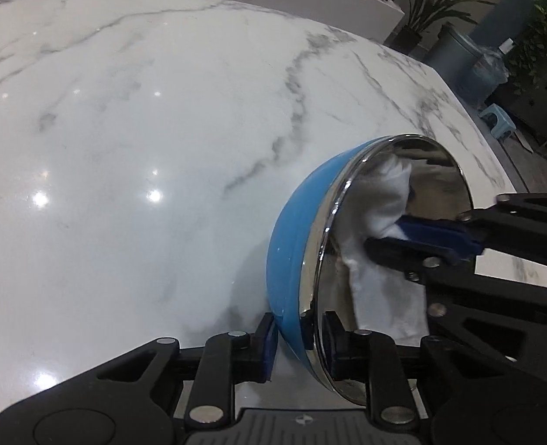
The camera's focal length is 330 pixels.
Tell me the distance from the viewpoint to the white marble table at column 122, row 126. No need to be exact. Approximately 21 cm
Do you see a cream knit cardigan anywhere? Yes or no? No
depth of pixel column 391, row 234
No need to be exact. Approximately 16 cm
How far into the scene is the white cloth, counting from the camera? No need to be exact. Approximately 16 cm
